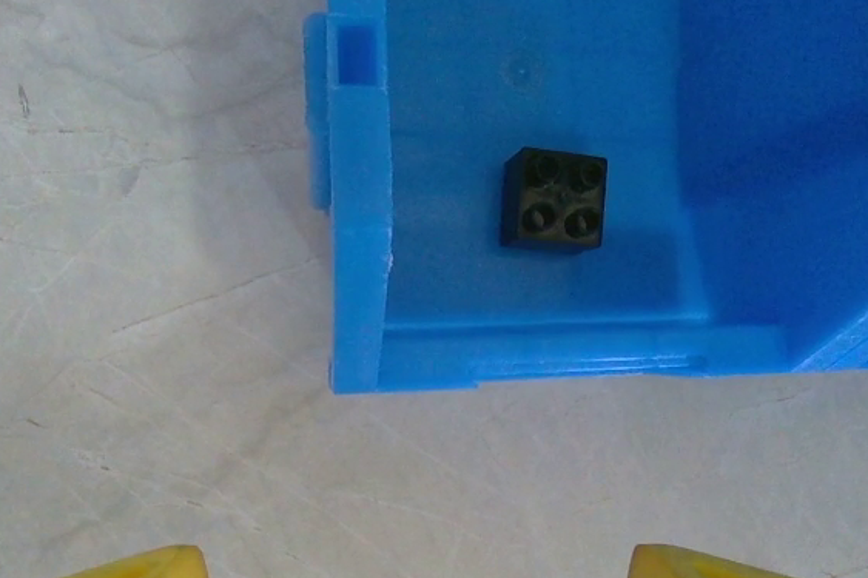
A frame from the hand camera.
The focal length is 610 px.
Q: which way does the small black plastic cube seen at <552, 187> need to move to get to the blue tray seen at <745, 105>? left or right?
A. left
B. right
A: B.
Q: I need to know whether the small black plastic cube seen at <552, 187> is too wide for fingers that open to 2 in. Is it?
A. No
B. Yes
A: A.
